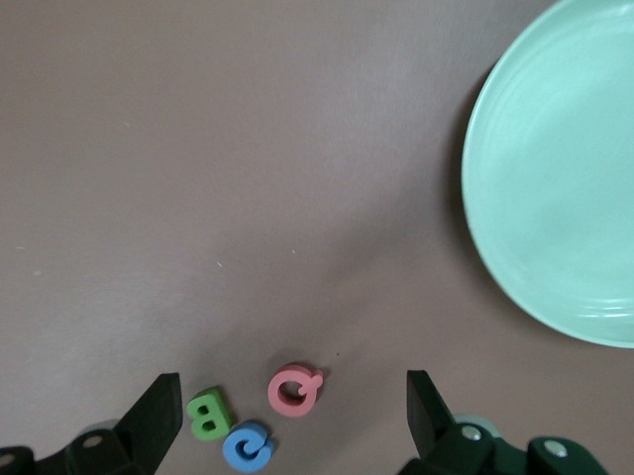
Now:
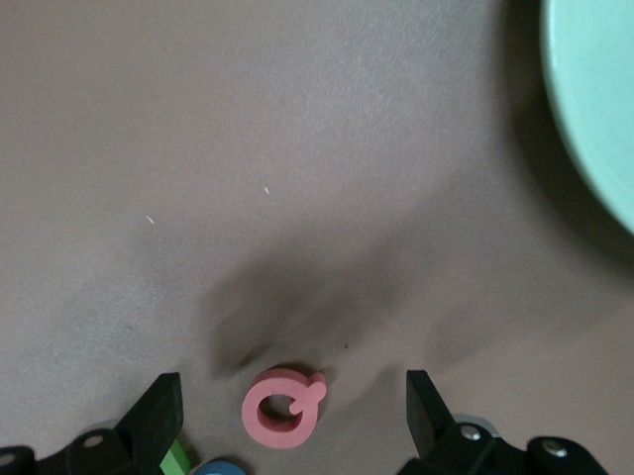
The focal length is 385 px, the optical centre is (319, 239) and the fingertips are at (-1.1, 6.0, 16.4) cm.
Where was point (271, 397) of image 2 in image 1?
[287, 382]
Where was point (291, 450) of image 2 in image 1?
[298, 419]
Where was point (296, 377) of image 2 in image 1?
[304, 371]
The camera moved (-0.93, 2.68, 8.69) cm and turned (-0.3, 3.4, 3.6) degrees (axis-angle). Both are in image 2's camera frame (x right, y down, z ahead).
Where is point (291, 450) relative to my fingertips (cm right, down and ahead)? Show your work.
Same point in image 1: (298, 419)
Lens distortion: small
Corrected for the turn = (298, 419) rotated by (0.3, -3.4, -3.6) degrees = (286, 419)
Parallax in y = 419 - 450 = -31 px
Pixels from centre = 419 - 239 = 180 px
Depth = (focal length × move down - pixels from centre × move ahead) / parallax = (385 × 2.68 - 180 × 8.69) / (-31) = (1031.8 - 1564.2) / (-31) = -532.4 / (-31) = 17.2 cm
Right of the camera = (x - centre x) × depth / focal length = (291 - 319) × 17.2 / 385 = -1.3 cm
Down from the camera = (y - centre y) × depth / focal length = (450 - 239) × 17.2 / 385 = 9.4 cm
From the fingertips = (right, down, depth) - fingertips = (-1.3, 9.4, 17.2) - (-1.1, 6.0, 16.4) = (-0.2, 3.4, 0.8) cm
Between the fingers? no
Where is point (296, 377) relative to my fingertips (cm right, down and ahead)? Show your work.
Same point in image 1: (304, 371)
Lens distortion: small
Corrected for the turn = (304, 371) rotated by (0.3, -3.4, -3.6) degrees = (289, 371)
Parallax in x = 289 - 296 = -7 px, too small to triangulate
Depth ≈ 16.2 cm
Right of the camera = (x - centre x) × depth / focal length = (296 - 319) × 16.2 / 385 = -1.0 cm
Down from the camera = (y - centre y) × depth / focal length = (377 - 239) × 16.2 / 385 = 5.8 cm
From the fingertips = (right, down, depth) - fingertips = (-1.0, 5.8, 16.2) - (-1.1, 6.0, 16.4) = (0.1, -0.2, -0.2) cm
Between the fingers? yes
